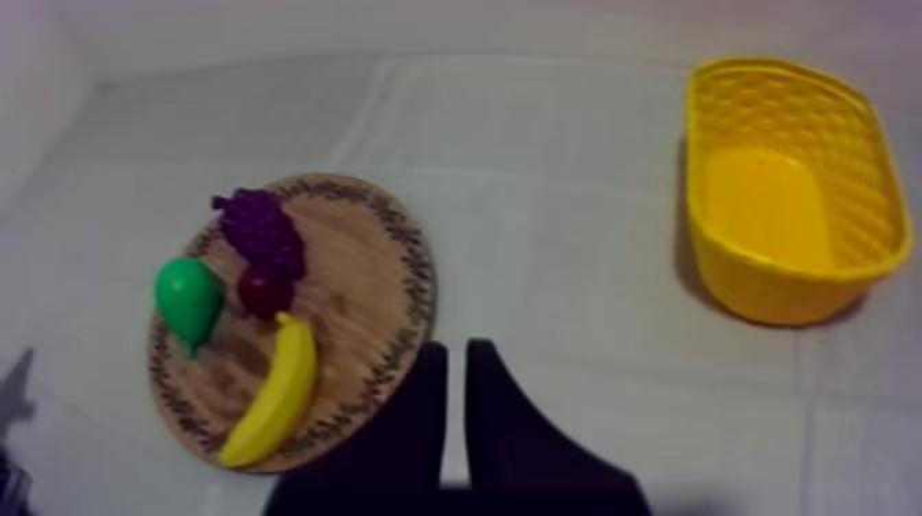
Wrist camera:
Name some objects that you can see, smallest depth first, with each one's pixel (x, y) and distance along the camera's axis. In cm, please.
1. yellow toy banana: [281, 402]; 37.2 cm
2. yellow plastic basket: [796, 206]; 42.7 cm
3. dark red toy fruit: [264, 294]; 43.8 cm
4. green toy pear: [190, 298]; 43.9 cm
5. round wooden board: [368, 292]; 45.2 cm
6. purple toy grapes: [254, 223]; 46.6 cm

